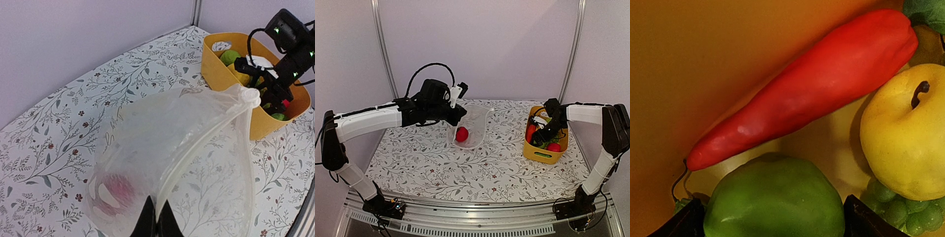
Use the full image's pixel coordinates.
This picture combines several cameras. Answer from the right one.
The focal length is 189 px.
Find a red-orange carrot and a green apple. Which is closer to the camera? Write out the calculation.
Red-orange carrot: at (814, 84), depth ≈ 8.9 cm
Green apple: at (775, 204), depth ≈ 6.8 cm
Comparison: 6.8 < 8.9
Answer: green apple
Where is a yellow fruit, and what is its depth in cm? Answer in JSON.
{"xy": [905, 134], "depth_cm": 6.8}
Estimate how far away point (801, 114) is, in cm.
9.5
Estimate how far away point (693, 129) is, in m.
0.09
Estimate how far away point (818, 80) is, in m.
0.09
